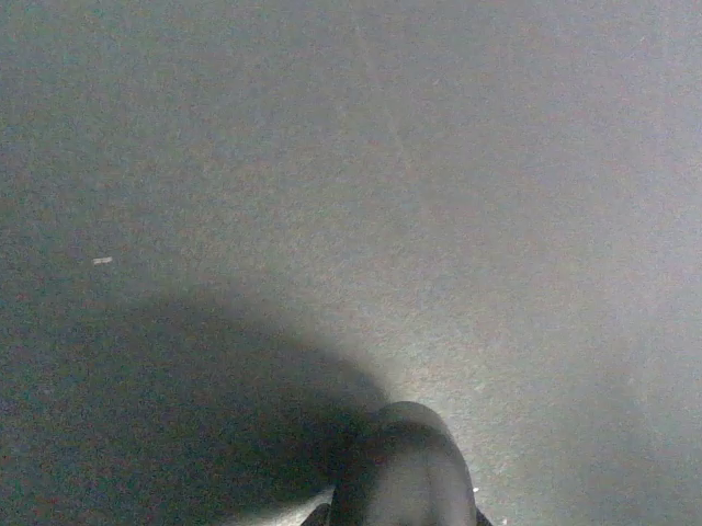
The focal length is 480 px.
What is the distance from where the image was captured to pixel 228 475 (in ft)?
0.349

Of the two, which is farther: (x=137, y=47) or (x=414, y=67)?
(x=414, y=67)

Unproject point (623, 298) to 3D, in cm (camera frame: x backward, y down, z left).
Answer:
(-18.4, 1.5, -11.1)

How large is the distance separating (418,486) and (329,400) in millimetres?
31

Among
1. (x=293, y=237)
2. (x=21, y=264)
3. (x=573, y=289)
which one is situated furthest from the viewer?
(x=573, y=289)

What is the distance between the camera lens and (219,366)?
10.7 centimetres

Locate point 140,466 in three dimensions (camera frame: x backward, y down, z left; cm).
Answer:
(-9.9, 4.1, 4.2)

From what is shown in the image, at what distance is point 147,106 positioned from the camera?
0.342ft

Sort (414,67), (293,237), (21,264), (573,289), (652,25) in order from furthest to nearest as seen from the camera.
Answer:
(652,25) > (573,289) > (414,67) > (293,237) > (21,264)

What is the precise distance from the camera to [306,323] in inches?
4.64

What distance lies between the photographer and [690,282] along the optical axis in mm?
214

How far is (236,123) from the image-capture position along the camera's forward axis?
0.113m

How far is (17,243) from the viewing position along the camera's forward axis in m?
0.092

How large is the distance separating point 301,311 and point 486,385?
66mm

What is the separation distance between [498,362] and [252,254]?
0.085m

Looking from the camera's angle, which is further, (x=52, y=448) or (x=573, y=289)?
(x=573, y=289)

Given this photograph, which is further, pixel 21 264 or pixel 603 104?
pixel 603 104

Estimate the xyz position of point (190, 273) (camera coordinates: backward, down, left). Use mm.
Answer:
(-106, 2, 34)

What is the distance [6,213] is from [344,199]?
70 millimetres

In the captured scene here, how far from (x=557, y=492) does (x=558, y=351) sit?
0.049m

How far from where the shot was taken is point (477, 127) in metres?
0.150

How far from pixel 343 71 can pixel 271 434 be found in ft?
0.306

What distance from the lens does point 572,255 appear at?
17.0 centimetres
